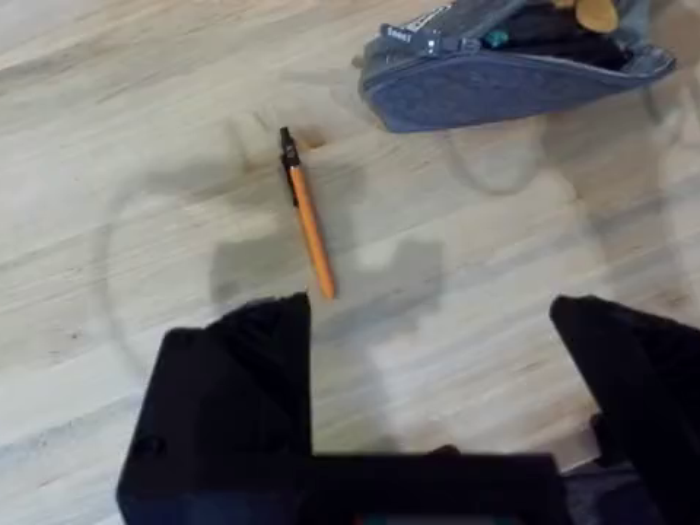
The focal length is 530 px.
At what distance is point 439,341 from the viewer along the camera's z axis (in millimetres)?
476

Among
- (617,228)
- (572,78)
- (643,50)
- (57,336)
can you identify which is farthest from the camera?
(617,228)

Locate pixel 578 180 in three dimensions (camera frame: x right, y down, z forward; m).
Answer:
(0.202, -0.073, 0.489)

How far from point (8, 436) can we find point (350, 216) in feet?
1.097

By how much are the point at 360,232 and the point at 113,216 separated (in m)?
0.204

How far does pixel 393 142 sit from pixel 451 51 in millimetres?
102

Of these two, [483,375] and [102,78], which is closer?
[102,78]

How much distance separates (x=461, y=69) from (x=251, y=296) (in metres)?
0.237

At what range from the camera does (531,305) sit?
49.0cm

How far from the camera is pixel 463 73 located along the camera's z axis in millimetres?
380

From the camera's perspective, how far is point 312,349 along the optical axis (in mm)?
453

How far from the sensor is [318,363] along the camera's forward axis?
0.456m

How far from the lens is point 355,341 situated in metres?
0.462

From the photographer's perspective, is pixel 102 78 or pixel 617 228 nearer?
pixel 102 78

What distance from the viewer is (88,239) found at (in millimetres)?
413

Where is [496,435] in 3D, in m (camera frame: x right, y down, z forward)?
(0.133, 0.158, 0.494)

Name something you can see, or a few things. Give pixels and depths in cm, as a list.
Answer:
- bag (514,72): 37.8 cm

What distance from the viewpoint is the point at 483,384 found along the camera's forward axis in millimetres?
488
